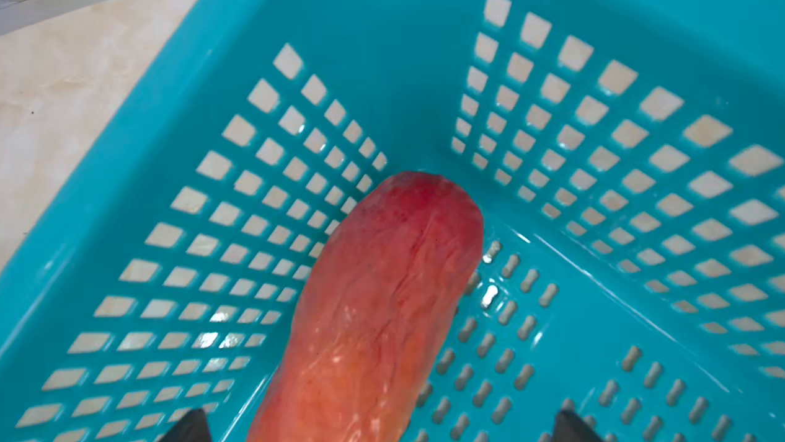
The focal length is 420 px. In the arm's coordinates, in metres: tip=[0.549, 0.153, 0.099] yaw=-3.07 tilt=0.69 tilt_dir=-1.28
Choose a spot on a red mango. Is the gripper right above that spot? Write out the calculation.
Red mango: at (367, 343)
Where the gripper would land: (410, 403)
Offset right in the picture ~ -0.013 m
Offset up in the picture ~ 0.017 m
Picture right, in the arm's axes = (cos(yaw), sin(yaw)) = (cos(-3.07), sin(-3.07)) = (-0.997, -0.072)
Picture up, in the arm's axes = (-sin(yaw), cos(yaw)) = (0.072, -0.997)
Move = offset right * picture right + offset up * picture up = -0.013 * (-0.997, -0.072) + 0.017 * (0.072, -0.997) = (0.014, -0.016) m
New position = tip + move = (0.549, 0.153) + (0.014, -0.016) = (0.563, 0.137) m
Length of the move = sqrt(0.014**2 + (-0.016)**2) = 0.021 m
Lined up (within 0.02 m)? 0.021 >= 0.02, so no
